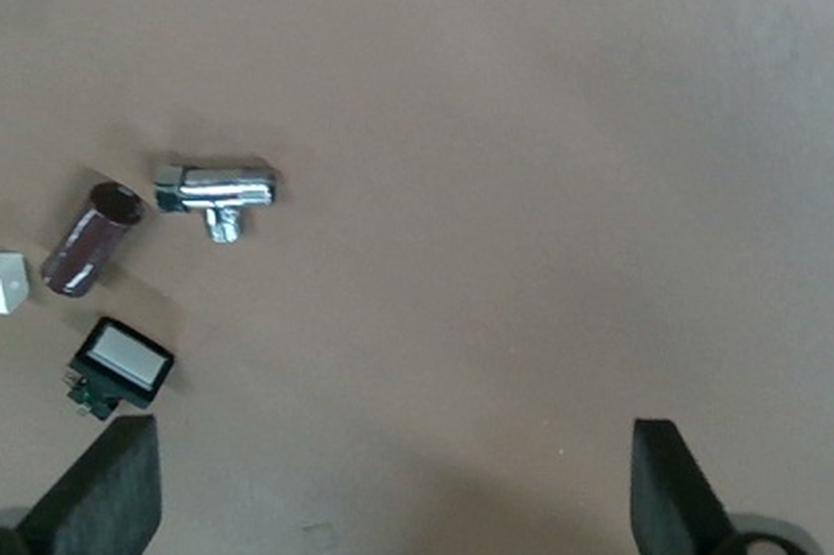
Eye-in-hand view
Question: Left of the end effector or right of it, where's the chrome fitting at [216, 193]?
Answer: left

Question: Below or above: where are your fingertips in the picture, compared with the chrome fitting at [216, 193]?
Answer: below

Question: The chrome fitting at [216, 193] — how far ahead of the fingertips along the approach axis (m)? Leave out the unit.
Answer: 0.243

